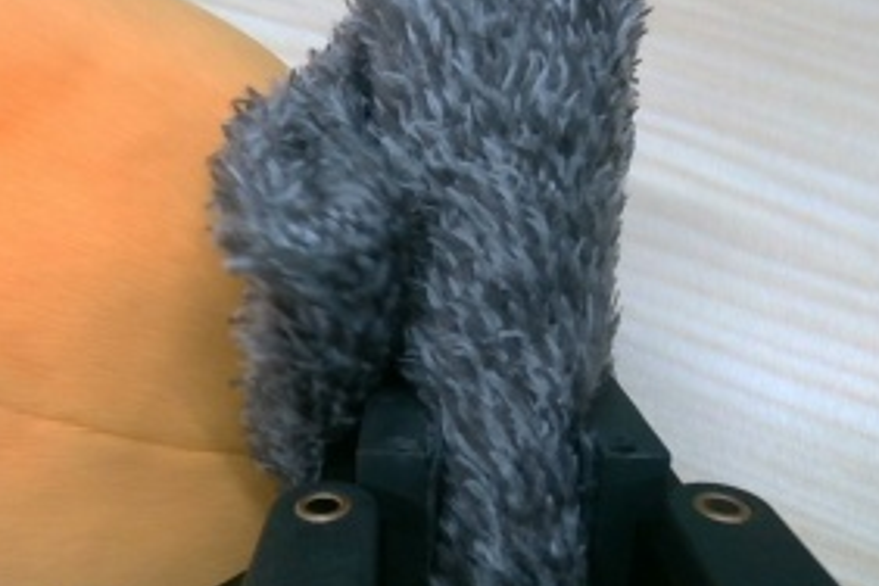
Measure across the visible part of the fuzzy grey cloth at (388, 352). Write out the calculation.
Real span ≈ 4.7 cm
Opposite edges: (243, 349), (608, 357)
Span in the image = sqrt((608 - 243)^2 + (357 - 349)^2) = 365 px
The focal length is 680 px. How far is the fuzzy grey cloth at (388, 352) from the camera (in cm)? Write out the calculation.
Distance = focal length * real span / span in the image = 680 * 4.7 / 365 = 8.8 cm
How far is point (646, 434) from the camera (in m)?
0.08
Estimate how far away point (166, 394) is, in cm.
12.5
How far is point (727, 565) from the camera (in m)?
0.06
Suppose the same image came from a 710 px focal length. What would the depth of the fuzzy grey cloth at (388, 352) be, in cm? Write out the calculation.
Distance = focal length * real span / span in the image = 710 * 4.7 / 365 = 9.1 cm
